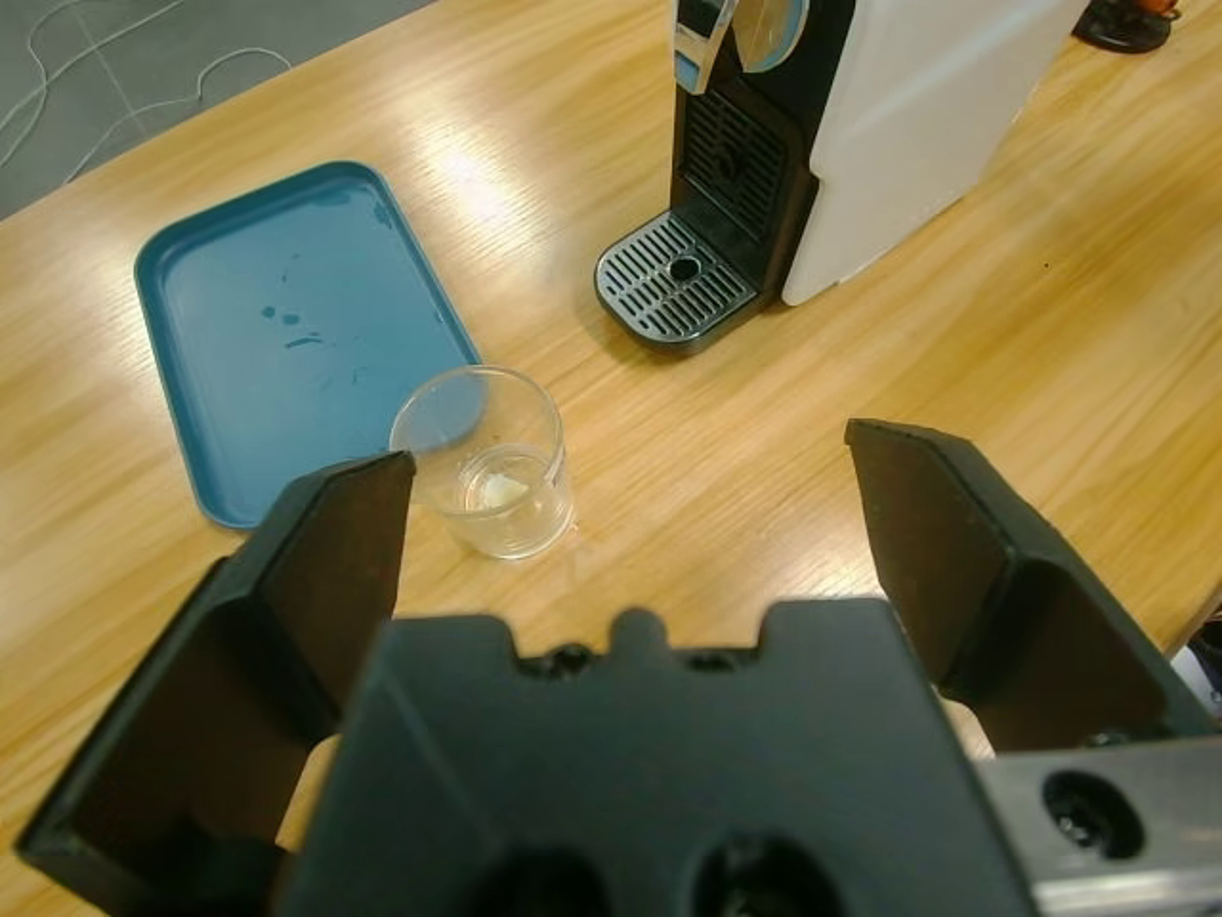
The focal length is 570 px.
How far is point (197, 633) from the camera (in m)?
0.068
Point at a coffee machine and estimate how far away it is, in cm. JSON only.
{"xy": [837, 119], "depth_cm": 23.1}
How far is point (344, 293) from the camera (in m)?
0.365
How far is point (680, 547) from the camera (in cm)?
30.8
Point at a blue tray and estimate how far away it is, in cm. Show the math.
Position in the image: (298, 314)
Edges: (169, 399), (426, 260)
Span in pixels = √((426 - 169)² + (399 - 260)²) = 292 px
True span ≈ 17.3 cm
Depth = focal length · true span / span in pixels = 570 · 17.3 / 292 = 33.8 cm
